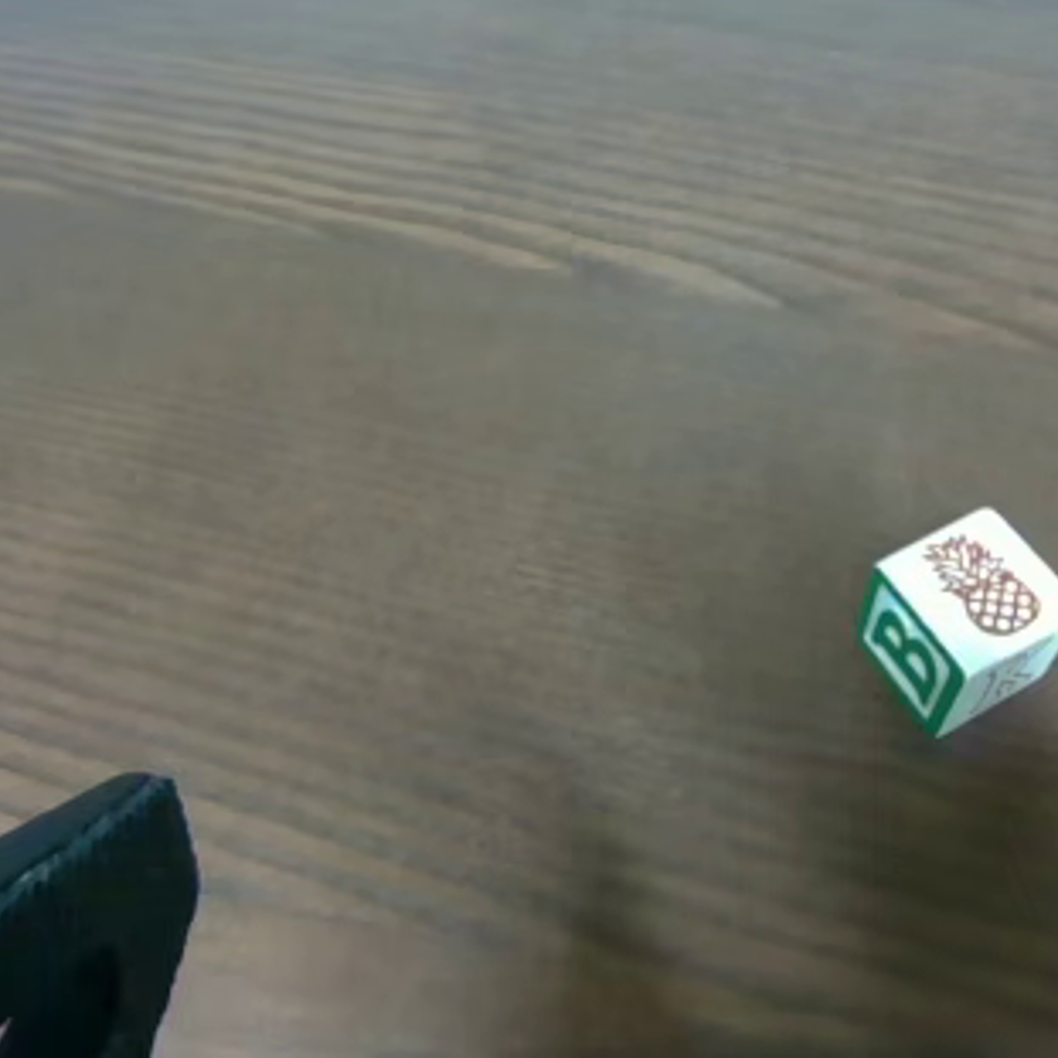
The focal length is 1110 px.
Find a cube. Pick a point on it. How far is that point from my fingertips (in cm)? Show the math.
Where the fingertips would meet: at (678, 839), depth ≈ 9.5 cm
Cube: at (971, 610), depth ≈ 21.4 cm
Forward = object depth - fingertip depth = 21.4 - 9.5 = 11.9 cm
Right of the fingertips ≈ 5.5 cm
Down from the fingertips ≈ -0.2 cm
Distance = √(forward² + right² + down²) = √(11.9² + 5.5² + (-0.2)²) = 13.1 cm
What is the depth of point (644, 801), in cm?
21.9
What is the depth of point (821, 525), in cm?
26.3
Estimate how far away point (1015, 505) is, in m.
0.270
